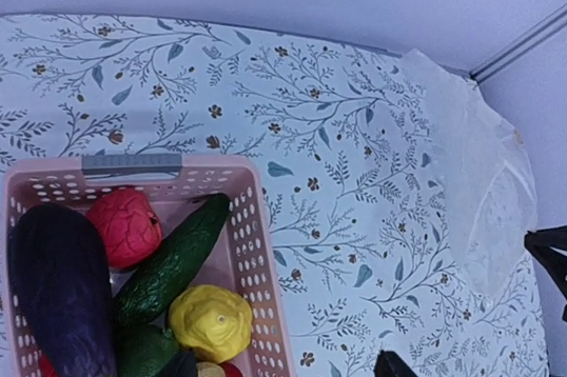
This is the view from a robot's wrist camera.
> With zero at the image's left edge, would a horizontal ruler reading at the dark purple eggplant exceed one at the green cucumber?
no
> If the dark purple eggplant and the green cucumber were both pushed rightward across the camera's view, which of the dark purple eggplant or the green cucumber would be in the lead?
the green cucumber
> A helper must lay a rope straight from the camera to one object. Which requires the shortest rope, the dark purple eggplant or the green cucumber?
the dark purple eggplant
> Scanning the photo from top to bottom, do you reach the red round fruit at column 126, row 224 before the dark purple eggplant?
yes
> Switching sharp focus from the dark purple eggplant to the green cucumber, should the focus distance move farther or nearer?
farther
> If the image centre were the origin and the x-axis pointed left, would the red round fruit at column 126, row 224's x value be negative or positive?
positive
